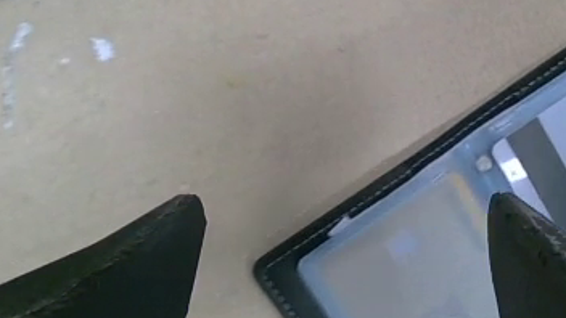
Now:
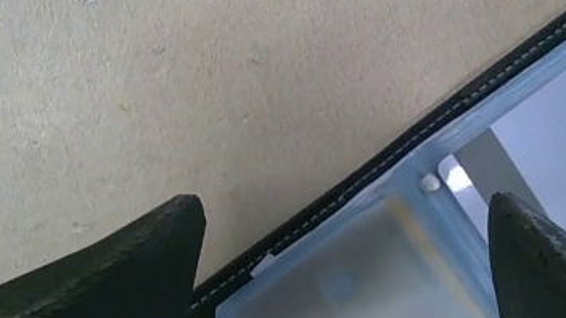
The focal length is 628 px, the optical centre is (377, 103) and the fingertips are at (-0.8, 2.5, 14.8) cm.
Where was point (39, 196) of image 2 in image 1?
[154, 156]
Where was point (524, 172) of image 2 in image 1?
[565, 158]
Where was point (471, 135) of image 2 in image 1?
[521, 123]
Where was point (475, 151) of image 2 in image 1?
[523, 137]
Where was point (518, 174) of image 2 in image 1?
[559, 159]
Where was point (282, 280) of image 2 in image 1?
[356, 240]
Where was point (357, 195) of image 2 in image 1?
[422, 169]
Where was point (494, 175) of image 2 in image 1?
[539, 159]
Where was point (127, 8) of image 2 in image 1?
out of view
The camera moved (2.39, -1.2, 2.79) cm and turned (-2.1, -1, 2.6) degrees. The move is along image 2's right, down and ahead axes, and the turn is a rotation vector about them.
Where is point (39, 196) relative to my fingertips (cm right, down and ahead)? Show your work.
Match in image 1: (154, 156)
Lens distortion: small
With the camera's turn undone = (154, 156) rotated by (2.1, 1, -2.6) degrees = (169, 142)
Disparity in x = 169 − 39 = 130 px
Pixels from centre = 169 − 377 = -208 px
Depth = (focal length × move right − pixels from centre × move ahead) ÷ disparity = (628 × 2.39 − (-208) × 2.79) ÷ 130 = (1500.92 − (-580.32)) ÷ 130 = 2081.24 ÷ 130 = 16.0 cm
Right of the camera = (x − centre x) × depth ÷ focal length = (39 − 377) × 16.0 ÷ 628 = -8.6 cm
Down from the camera = (y − centre y) × depth ÷ focal length = (196 − 103) × 16.0 ÷ 628 = 2.4 cm
Offset = (right, down, depth) − fingertips = (-8.6, 2.4, 16.0) − (-0.8, 2.5, 14.8) = (-7.8, -0.1, 1.2) cm
Between the fingers? no
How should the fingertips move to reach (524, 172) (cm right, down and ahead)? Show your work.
Match in image 1: (565, 158)
Lens distortion: small
With the camera's turn undone = (565, 158) rotated by (2.1, 1, -2.6) degrees = (578, 126)
Disparity in x = 578 − 524 = 54 px
Pixels from centre = 578 − 377 = 201 px
Depth = (focal length × move right − pixels from centre × move ahead) ÷ disparity = (628 × 2.39 − 201 × 2.79) ÷ 54 = (1500.92 − 560.79) ÷ 54 = 940.13 ÷ 54 = 17.4 cm
Right of the camera = (x − centre x) × depth ÷ focal length = (524 − 377) × 17.4 ÷ 628 = 4.1 cm
Down from the camera = (y − centre y) × depth ÷ focal length = (172 − 103) × 17.4 ÷ 628 = 1.9 cm
Offset = (right, down, depth) − fingertips = (4.1, 1.9, 17.4) − (-0.8, 2.5, 14.8) = (4.9, -0.6, 2.6) cm
Between the fingers? no
